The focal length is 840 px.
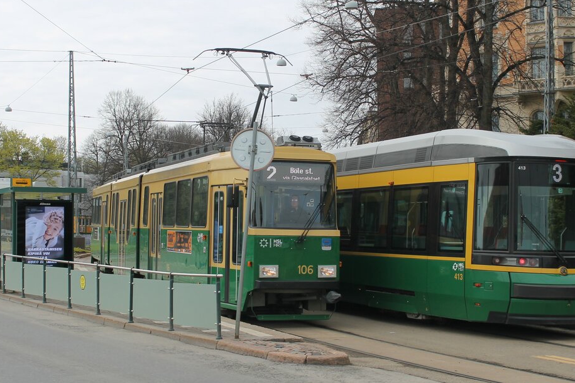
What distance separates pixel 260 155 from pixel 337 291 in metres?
4.85

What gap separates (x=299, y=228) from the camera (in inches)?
576

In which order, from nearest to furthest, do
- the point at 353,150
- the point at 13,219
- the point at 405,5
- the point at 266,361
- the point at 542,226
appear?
1. the point at 266,361
2. the point at 542,226
3. the point at 353,150
4. the point at 13,219
5. the point at 405,5

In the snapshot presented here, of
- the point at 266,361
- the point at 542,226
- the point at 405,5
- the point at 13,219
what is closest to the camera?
the point at 266,361

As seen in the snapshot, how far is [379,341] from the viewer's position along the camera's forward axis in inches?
528

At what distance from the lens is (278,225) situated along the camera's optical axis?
14537 mm

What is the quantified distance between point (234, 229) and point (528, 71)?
69.6ft

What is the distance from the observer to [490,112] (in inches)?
1226

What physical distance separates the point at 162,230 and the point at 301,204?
17.4 feet

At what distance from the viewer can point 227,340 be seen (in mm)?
11903

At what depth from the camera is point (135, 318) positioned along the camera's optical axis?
48.3ft

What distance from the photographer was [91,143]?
7851 cm

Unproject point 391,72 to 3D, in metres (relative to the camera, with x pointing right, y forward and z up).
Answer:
(3.83, 30.78, 4.38)

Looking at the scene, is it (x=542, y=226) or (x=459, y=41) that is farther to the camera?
(x=459, y=41)

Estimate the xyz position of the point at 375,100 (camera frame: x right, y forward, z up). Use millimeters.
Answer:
(3357, 31947, 3465)

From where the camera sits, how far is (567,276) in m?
13.3

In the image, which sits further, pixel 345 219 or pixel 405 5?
pixel 405 5

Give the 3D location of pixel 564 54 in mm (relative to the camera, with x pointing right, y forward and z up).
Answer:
(11704, 35442, 5773)

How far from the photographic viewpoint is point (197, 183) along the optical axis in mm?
16858

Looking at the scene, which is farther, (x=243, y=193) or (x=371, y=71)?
(x=371, y=71)

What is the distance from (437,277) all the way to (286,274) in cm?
258

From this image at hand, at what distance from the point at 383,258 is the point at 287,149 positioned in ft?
9.87

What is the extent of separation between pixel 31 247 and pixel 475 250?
1295cm
